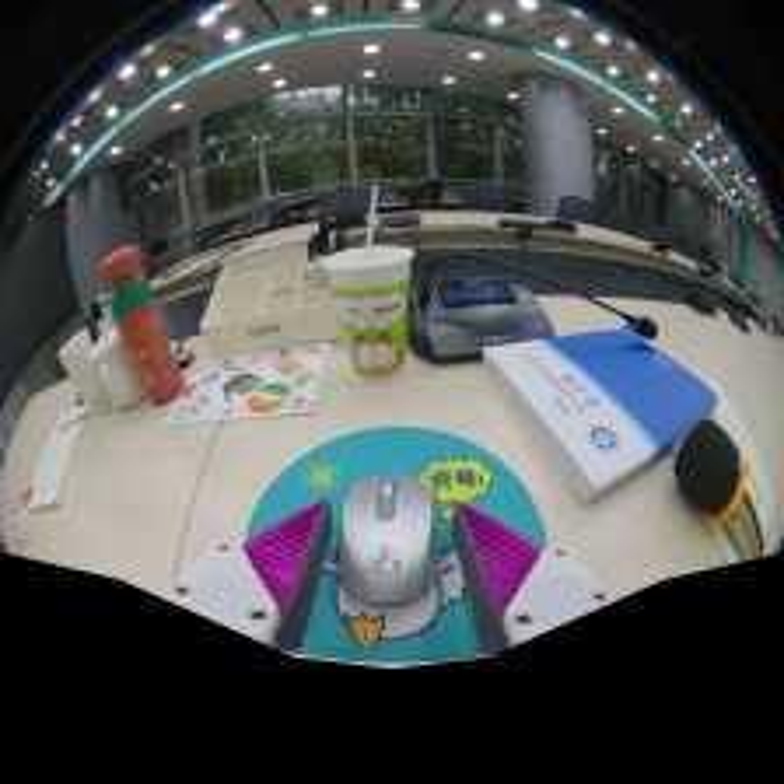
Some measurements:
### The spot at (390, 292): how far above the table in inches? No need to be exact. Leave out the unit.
4

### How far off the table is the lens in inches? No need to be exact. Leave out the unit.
8

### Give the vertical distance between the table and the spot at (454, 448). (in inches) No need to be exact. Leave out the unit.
0

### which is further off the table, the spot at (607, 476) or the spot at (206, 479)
spot at (607, 476)

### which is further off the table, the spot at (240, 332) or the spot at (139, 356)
spot at (139, 356)

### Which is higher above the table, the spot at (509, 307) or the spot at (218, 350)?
spot at (509, 307)

